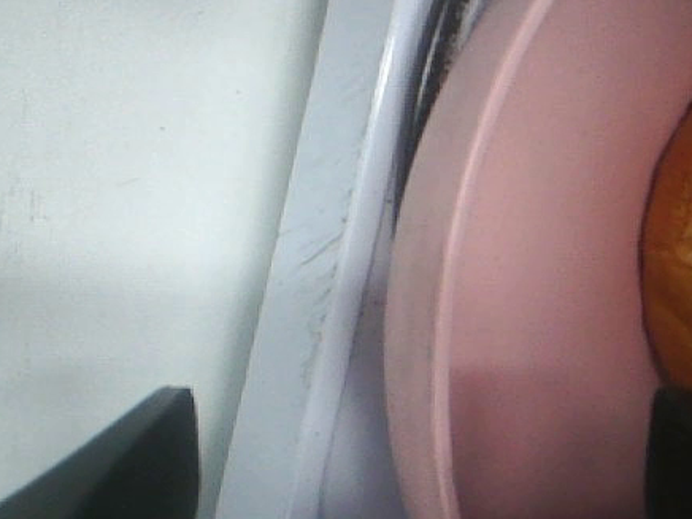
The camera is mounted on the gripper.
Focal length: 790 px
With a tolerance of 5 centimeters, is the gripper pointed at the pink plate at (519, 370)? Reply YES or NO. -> YES
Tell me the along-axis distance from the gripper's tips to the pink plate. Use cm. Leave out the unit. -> 6.4
